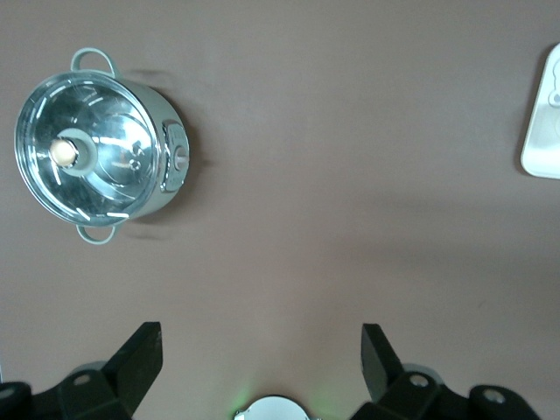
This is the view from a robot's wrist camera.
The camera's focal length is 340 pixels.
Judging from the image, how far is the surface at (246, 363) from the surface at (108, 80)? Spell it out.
Twenty-three inches
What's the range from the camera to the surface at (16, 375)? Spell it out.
Thirty-one inches
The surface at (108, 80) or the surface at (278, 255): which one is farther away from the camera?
The surface at (278, 255)
